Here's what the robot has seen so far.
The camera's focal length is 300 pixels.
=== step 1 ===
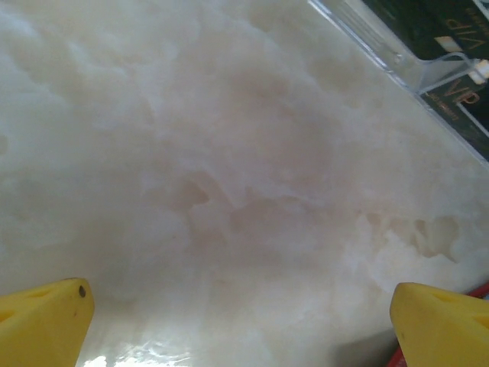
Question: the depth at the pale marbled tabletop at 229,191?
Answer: 5 inches

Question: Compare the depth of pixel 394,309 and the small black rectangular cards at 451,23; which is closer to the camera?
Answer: pixel 394,309

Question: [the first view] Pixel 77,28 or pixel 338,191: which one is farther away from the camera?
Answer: pixel 338,191

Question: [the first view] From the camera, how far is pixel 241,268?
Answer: 5 inches

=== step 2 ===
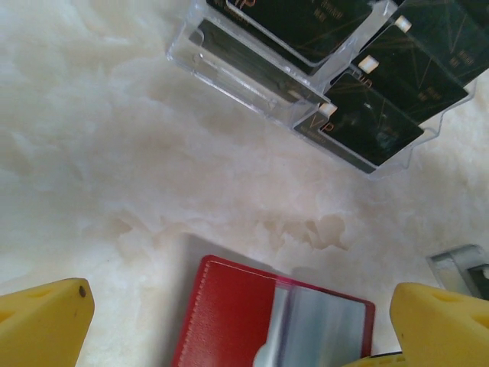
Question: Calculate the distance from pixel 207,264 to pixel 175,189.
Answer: 2 inches

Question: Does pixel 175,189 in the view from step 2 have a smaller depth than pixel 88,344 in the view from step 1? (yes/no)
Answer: no

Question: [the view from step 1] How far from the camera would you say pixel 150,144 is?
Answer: 4 inches

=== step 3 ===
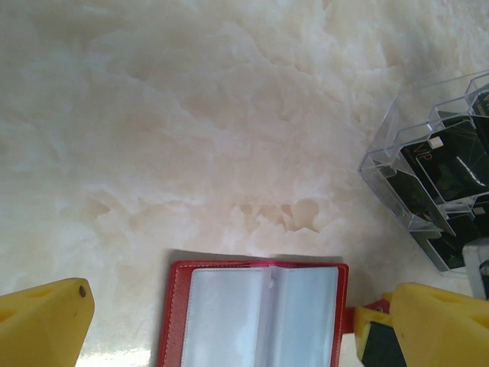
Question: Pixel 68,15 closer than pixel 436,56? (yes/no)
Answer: yes

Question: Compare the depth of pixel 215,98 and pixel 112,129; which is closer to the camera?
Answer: pixel 112,129

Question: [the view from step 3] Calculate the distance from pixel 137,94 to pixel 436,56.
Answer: 14 inches

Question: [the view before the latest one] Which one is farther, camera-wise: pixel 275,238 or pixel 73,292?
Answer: pixel 275,238

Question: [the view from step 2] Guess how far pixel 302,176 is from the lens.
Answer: 9 inches

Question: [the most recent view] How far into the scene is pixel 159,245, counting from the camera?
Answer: 7 inches

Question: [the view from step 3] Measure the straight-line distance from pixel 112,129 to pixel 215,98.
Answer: 3 inches

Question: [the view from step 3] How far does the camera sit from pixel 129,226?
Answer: 7 inches

